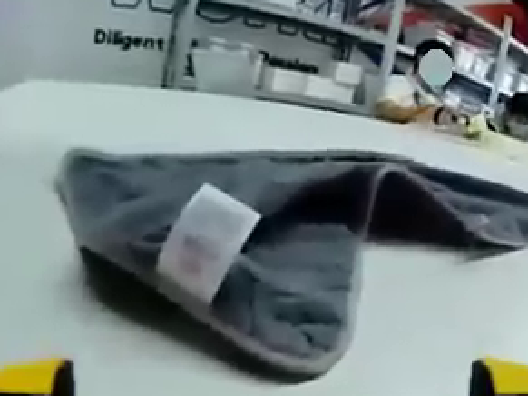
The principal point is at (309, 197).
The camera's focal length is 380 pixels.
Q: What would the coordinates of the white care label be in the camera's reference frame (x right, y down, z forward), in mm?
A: (-33, 17, 160)
